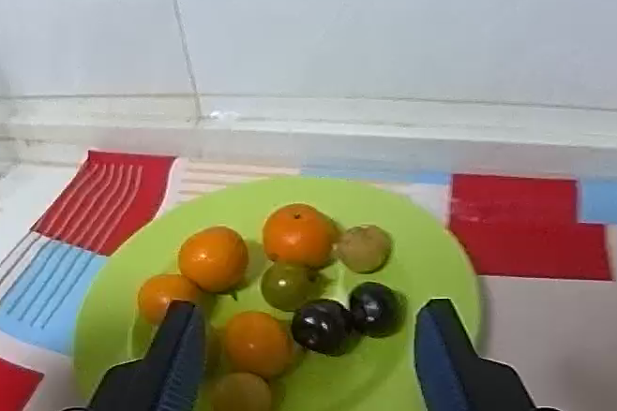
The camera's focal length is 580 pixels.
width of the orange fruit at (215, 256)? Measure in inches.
1.5 in

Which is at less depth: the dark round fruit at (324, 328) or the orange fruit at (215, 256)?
the dark round fruit

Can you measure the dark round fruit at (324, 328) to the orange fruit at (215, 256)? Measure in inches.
3.0 in

